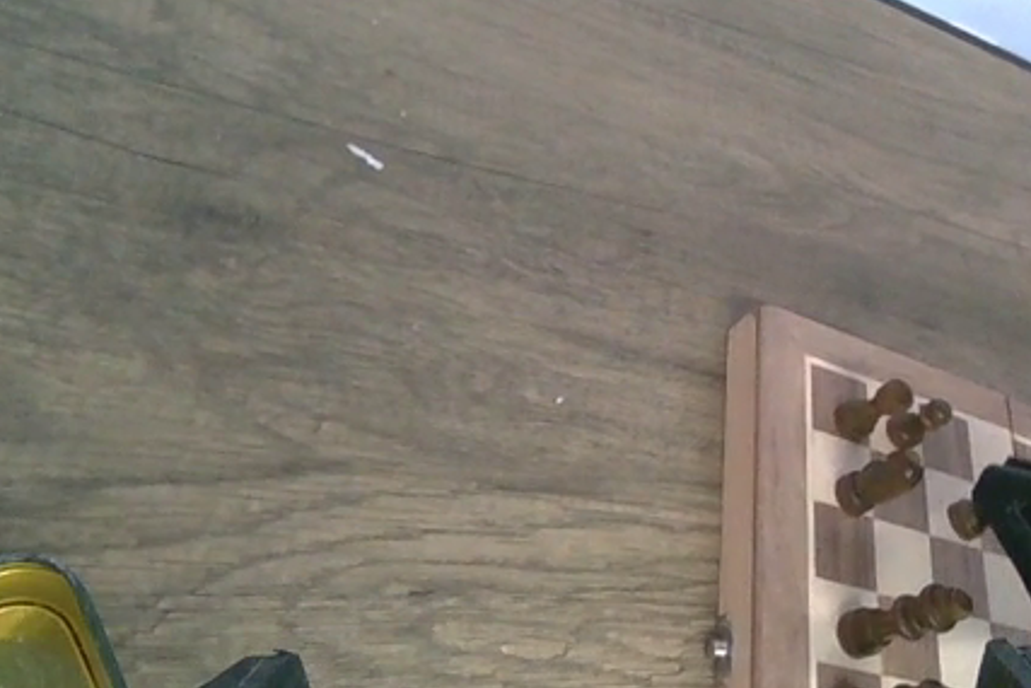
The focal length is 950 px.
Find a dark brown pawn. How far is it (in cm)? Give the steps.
Pixel: (889, 476)
Edge pixels: (838, 503), (914, 462)
Apparent size = sqrt((914 - 838)^2 + (503 - 462)^2) = 86 px
Physical size: about 3.4 cm
Distance = focal length * physical size / apparent size = 950 * 3.4 / 86 = 37.6 cm
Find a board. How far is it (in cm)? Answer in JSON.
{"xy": [805, 561], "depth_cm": 35.2}
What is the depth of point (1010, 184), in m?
0.59
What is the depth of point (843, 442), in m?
0.39
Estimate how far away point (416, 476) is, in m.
0.32
